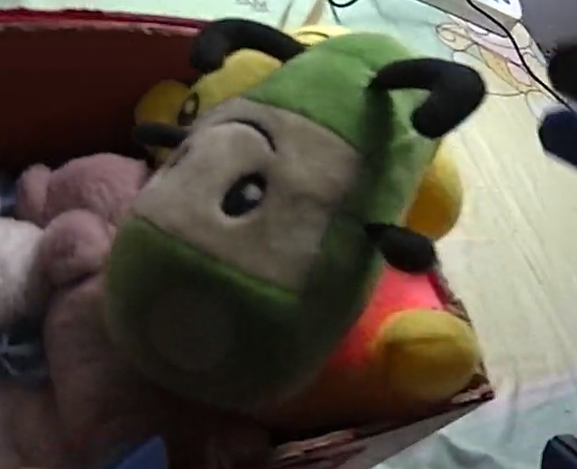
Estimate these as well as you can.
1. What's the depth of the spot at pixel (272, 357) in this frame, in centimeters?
About 16.7 cm from the camera.
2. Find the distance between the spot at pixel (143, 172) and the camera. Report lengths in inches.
The spot at pixel (143, 172) sits about 11.2 in away.
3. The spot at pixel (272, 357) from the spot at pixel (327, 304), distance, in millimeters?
Best guess: 19 mm.
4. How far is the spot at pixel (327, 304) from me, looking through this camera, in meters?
Somewhere near 0.168 m.
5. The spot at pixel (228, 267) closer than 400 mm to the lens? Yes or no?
Yes.
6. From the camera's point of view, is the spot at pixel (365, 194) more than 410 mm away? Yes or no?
No.
